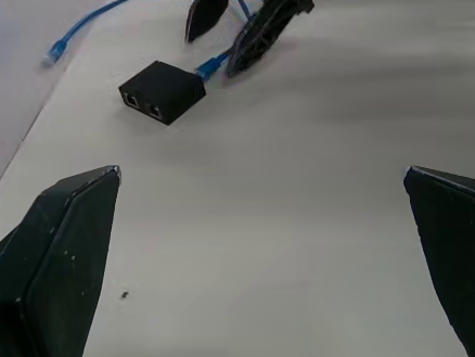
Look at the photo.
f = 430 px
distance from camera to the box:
328mm
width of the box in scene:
50mm
